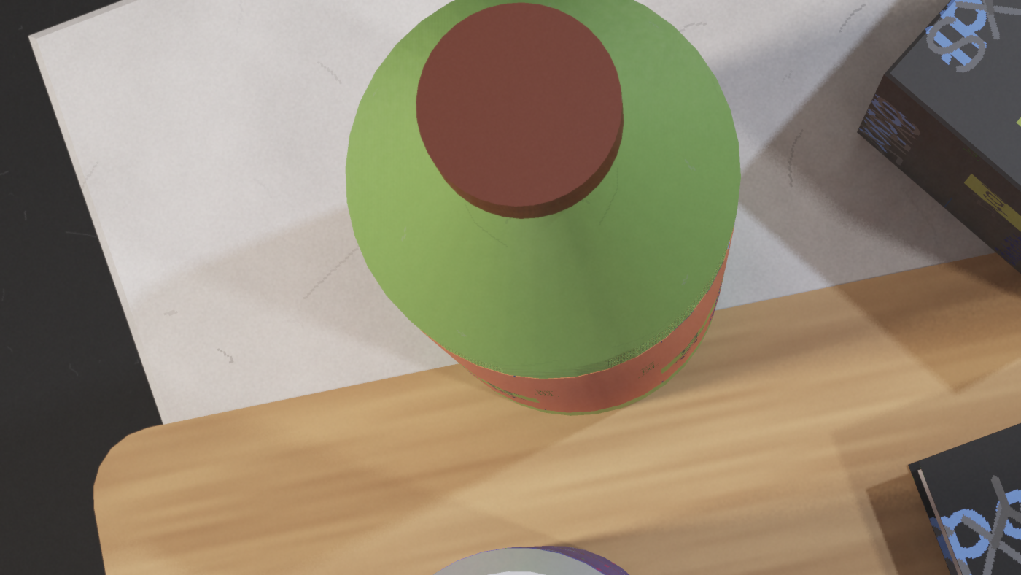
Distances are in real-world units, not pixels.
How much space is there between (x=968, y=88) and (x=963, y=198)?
47 millimetres

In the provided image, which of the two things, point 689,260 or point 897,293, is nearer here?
point 689,260

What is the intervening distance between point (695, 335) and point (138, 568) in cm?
15.0

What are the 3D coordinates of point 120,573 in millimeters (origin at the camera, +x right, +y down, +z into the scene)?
(-91, 67, 540)

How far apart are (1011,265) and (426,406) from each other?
0.139m

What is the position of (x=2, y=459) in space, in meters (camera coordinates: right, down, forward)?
(-0.305, 0.103, 1.387)

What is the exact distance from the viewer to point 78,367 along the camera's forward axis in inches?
54.71

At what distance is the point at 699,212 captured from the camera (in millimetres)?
383

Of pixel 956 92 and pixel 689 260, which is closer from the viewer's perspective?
pixel 689 260

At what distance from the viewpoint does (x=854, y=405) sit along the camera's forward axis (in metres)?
0.533

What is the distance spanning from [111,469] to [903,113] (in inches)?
7.94

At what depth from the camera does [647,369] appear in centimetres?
45.6

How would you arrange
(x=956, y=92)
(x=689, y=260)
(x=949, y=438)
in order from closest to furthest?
(x=689, y=260) < (x=956, y=92) < (x=949, y=438)

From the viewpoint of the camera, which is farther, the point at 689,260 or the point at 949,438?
the point at 949,438

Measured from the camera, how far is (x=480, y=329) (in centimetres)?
38.6

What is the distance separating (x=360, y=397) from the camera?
0.541m

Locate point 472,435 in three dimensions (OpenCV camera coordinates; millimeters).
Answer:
(-9, 34, 538)

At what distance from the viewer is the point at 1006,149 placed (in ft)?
1.535

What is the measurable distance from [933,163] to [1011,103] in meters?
0.039

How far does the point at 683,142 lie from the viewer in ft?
1.236

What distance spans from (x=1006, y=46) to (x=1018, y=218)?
40mm

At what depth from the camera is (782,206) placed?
540 mm

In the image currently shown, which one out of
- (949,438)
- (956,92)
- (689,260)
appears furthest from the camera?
(949,438)
